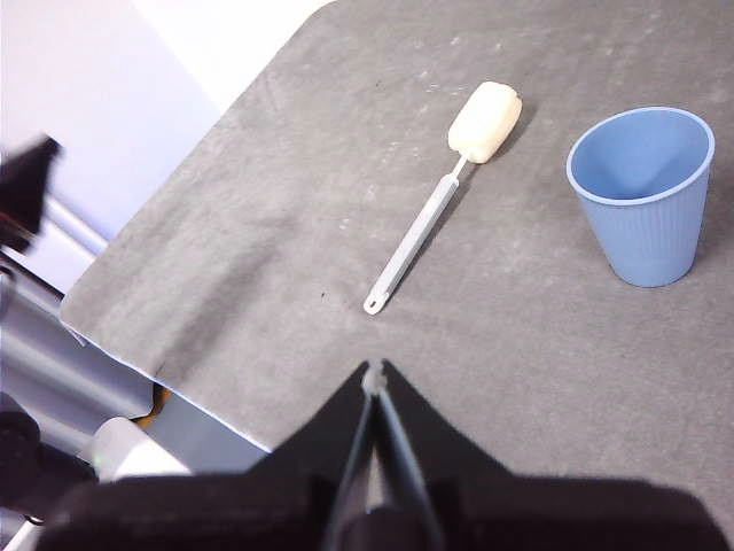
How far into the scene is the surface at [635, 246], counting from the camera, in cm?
That's 33.3 cm.

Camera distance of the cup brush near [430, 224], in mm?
Approximately 500 mm.

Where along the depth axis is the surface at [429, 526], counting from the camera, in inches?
That's 2.9 in.

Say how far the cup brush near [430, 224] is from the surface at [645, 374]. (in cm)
About 23.1 cm apart.

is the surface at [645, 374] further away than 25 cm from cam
Yes

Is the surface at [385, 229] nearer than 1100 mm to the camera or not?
Yes

